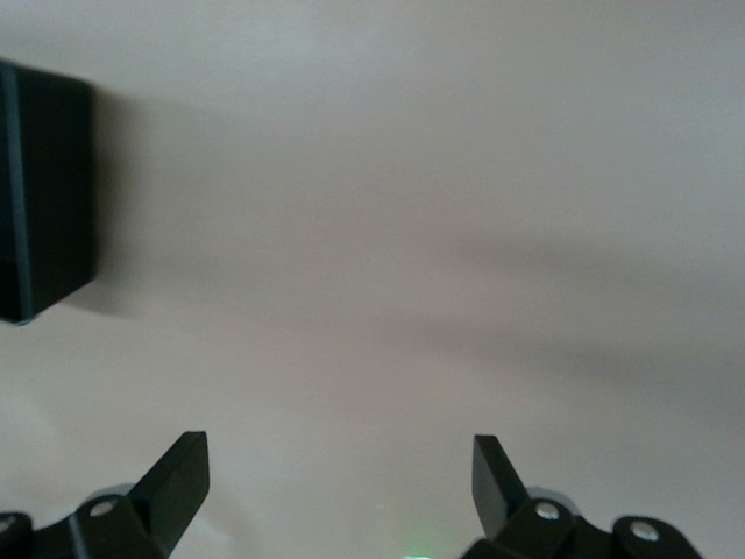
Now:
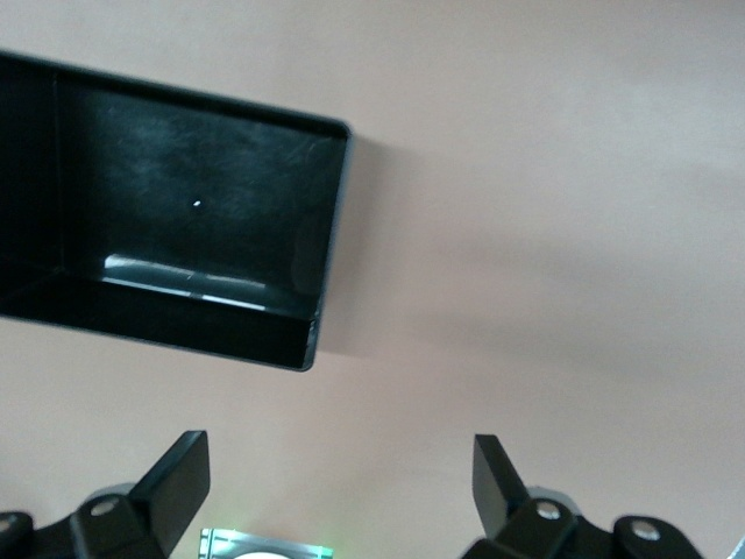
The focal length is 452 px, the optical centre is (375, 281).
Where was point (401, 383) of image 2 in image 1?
[668, 404]
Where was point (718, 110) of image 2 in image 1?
out of view
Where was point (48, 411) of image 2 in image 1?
[263, 422]
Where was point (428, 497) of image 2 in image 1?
hidden
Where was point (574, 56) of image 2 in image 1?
out of view
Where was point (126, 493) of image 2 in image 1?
on the gripper
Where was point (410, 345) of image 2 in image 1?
[687, 360]
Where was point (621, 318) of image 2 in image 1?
out of view
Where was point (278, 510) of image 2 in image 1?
hidden
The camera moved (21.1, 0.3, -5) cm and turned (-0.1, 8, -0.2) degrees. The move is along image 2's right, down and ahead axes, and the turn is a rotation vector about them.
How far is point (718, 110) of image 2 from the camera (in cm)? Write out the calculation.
Same point in image 1: out of view, so can't triangulate
Estimated depth ≈ 45.9 cm
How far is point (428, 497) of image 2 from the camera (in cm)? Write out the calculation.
Same point in image 1: hidden, so can't triangulate
Estimated depth ≈ 62.0 cm
